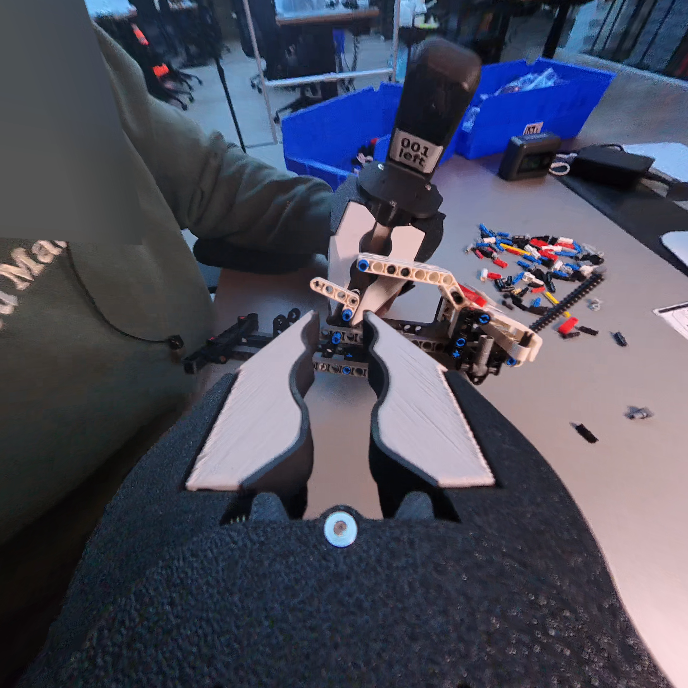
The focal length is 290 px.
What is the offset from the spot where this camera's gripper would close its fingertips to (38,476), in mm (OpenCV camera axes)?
(-179, 92, 16)

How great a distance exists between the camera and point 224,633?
4.0 cm

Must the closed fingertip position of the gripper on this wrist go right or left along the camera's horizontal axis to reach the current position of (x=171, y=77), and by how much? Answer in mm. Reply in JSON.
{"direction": "left", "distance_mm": 2333}

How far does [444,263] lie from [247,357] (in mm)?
308

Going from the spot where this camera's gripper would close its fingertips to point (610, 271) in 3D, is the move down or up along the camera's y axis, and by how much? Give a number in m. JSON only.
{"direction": "up", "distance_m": 0.076}

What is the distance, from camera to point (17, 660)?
7.26 inches

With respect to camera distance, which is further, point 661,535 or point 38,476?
point 661,535

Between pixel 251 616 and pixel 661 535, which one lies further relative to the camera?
pixel 661 535

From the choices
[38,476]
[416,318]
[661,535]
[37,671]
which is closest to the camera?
[37,671]

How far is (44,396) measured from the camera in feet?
0.557

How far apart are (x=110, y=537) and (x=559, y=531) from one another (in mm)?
85

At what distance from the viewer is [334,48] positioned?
90.49 inches

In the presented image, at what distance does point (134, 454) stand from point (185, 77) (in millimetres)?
5655

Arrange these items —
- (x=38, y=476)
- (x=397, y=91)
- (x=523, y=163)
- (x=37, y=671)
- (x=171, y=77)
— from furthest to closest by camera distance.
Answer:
(x=171, y=77)
(x=397, y=91)
(x=523, y=163)
(x=38, y=476)
(x=37, y=671)

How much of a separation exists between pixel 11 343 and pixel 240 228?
10.68 inches

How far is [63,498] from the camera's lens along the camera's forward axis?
0.609 ft

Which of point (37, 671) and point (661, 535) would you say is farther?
point (661, 535)

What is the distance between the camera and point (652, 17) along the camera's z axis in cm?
340.3

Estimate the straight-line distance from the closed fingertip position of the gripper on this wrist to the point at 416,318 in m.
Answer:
0.199

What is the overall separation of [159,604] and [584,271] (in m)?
0.467

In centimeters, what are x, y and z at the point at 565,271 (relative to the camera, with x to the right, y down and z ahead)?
(27.5, -9.0, 35.9)

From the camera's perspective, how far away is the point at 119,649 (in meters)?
0.039

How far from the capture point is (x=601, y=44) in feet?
13.068

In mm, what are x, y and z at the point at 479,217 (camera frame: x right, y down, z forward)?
(214, -200, 456)

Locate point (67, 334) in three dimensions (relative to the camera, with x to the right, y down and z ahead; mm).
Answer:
(-178, -6, 186)

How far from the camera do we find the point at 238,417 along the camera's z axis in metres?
0.078

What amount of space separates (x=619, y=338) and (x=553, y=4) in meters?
3.531
